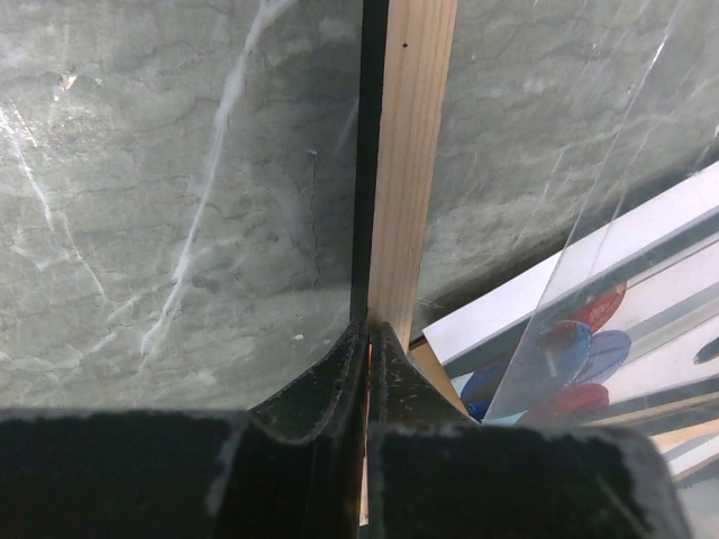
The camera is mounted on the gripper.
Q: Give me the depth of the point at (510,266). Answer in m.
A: 0.179 metres
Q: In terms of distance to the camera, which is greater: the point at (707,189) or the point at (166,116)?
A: The point at (707,189)
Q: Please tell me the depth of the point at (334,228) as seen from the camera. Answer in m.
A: 0.148 metres
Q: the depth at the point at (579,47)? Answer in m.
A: 0.133 metres
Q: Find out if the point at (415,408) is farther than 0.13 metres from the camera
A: No
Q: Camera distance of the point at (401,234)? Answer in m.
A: 0.133 metres
